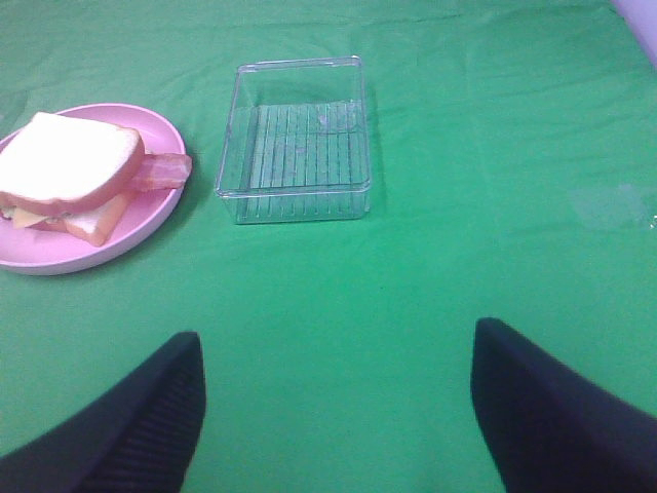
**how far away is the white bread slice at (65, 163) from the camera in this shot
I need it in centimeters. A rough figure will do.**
45 centimeters.

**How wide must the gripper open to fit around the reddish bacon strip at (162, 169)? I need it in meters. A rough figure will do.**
0.05 meters.

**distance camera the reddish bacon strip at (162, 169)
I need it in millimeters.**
467 millimeters.

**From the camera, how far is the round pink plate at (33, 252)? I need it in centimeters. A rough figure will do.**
45 centimeters.

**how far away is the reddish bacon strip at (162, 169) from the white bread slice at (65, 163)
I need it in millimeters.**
80 millimeters.

